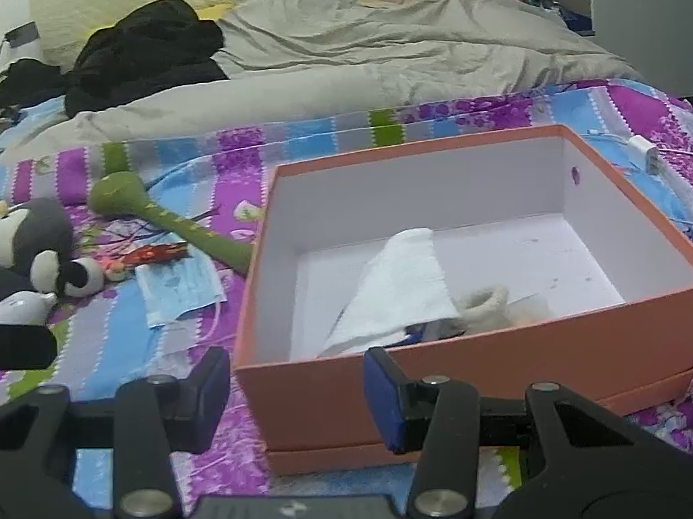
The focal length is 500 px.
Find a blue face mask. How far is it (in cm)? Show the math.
Pixel: (184, 286)
Edges: (144, 298), (216, 271)
Apparent size = sqrt((216 - 144)^2 + (298 - 271)^2) = 77 px
True size: about 9.4 cm
Distance from the camera = focal length * true size / apparent size = 500 * 9.4 / 77 = 61.0 cm
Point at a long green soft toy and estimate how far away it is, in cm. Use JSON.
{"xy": [120, 194], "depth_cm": 77.6}
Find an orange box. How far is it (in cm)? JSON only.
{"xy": [529, 213], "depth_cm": 55.6}
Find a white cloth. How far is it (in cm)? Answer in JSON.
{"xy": [401, 288], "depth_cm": 40.3}
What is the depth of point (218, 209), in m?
0.718
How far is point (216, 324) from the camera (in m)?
0.531
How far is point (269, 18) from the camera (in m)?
1.192
